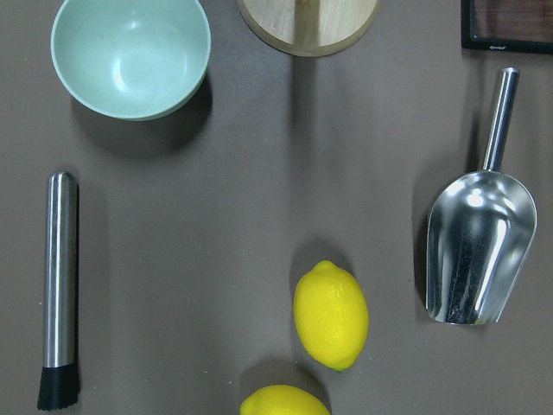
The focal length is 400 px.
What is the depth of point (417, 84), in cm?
40.8
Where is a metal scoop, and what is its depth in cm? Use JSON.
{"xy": [482, 216], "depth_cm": 36.8}
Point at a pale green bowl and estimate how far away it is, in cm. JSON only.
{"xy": [131, 58], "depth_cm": 38.9}
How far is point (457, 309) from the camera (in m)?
0.38
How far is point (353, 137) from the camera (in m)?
0.40
